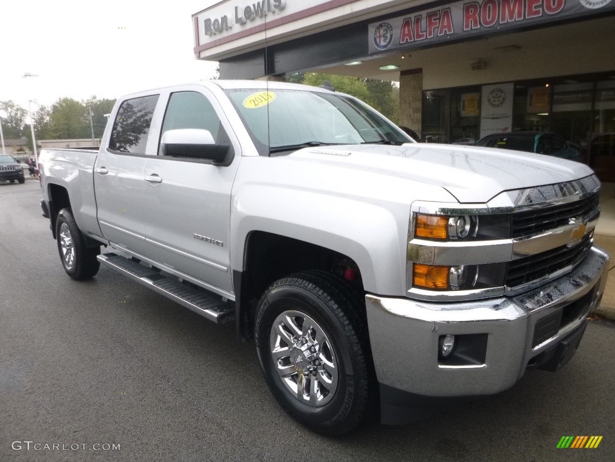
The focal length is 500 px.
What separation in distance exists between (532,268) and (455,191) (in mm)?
605

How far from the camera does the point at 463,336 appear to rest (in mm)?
2242

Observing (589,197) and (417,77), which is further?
(417,77)

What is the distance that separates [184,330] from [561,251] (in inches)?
123

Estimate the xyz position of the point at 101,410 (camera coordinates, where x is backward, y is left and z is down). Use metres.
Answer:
(-3.17, 1.30, 1.13)

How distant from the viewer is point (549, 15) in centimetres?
766

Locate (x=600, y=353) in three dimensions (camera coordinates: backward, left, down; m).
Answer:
(-3.77, -2.21, 0.93)

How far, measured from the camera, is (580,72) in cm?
1259

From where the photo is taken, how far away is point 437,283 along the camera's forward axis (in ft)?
7.28

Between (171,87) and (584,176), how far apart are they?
10.0ft

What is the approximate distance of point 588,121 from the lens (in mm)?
12786

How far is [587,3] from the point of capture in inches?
285

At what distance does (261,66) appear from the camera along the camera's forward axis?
45.0ft

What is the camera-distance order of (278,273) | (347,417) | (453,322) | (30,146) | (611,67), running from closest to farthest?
(453,322), (347,417), (278,273), (611,67), (30,146)

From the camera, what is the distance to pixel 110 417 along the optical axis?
3.08 meters

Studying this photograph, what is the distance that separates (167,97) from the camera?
405 cm

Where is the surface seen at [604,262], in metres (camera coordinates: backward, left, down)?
(-3.05, -1.81, 0.19)

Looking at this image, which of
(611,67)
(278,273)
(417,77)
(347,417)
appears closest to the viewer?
(347,417)

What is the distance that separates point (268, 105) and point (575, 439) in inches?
111

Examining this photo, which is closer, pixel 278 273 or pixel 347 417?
pixel 347 417

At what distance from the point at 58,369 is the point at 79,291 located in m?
2.04

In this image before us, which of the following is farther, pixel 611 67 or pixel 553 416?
pixel 611 67

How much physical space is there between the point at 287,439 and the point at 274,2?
430 inches
